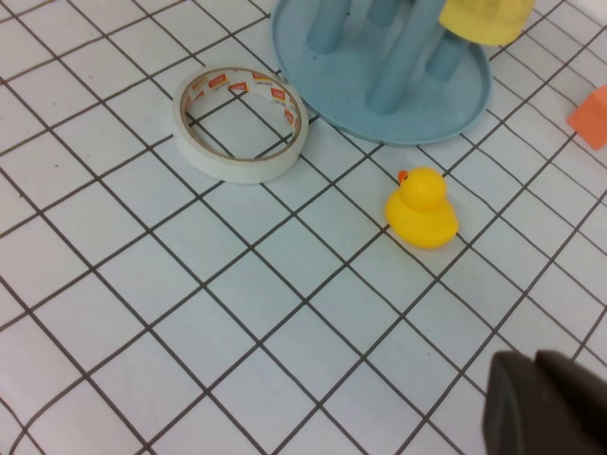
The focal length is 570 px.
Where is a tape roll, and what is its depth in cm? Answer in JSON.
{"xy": [243, 121], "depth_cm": 40.1}
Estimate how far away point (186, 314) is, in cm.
32.4
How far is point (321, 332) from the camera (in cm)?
33.6
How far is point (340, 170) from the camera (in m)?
0.399
